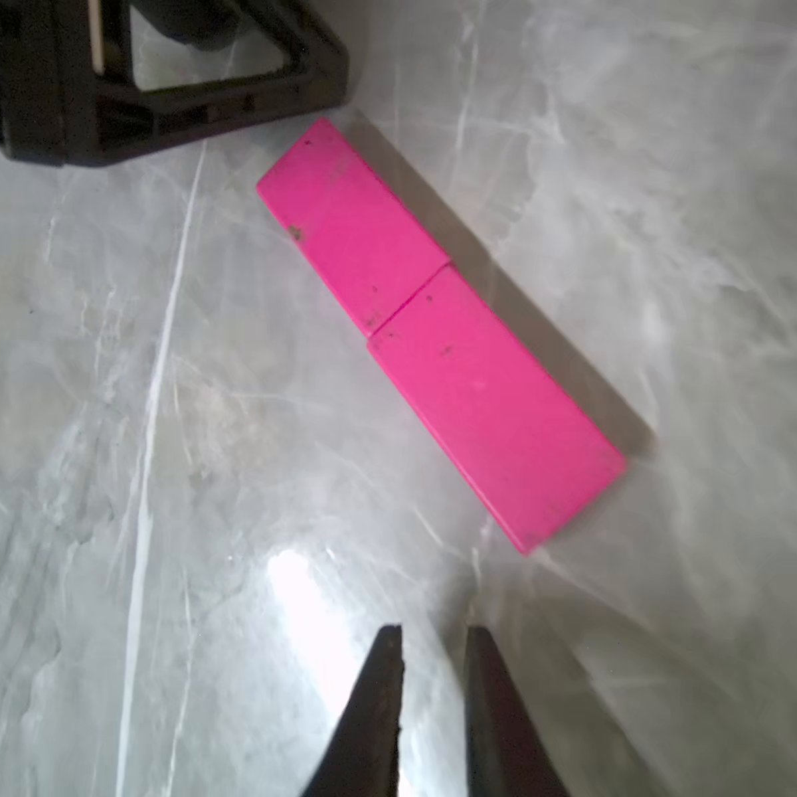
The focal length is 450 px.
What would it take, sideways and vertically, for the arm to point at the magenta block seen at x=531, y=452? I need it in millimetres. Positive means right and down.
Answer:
(+21, -35)
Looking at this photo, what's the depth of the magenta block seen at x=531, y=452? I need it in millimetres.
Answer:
97
